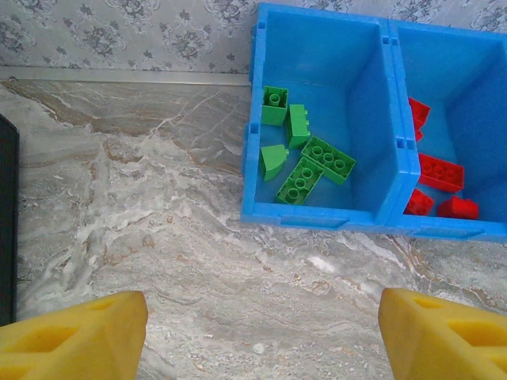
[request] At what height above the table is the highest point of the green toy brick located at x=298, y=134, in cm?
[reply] Approximately 3.8 cm.
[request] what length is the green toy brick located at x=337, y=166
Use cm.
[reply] Approximately 6.6 cm.
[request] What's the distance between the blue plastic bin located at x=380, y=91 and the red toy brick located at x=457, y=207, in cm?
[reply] Approximately 16.7 cm.
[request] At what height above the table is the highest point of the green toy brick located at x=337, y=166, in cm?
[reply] Approximately 3.0 cm.
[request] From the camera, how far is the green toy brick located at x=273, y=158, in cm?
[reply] Approximately 36.7 cm.
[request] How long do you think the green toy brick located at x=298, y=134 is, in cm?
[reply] Approximately 5.3 cm.
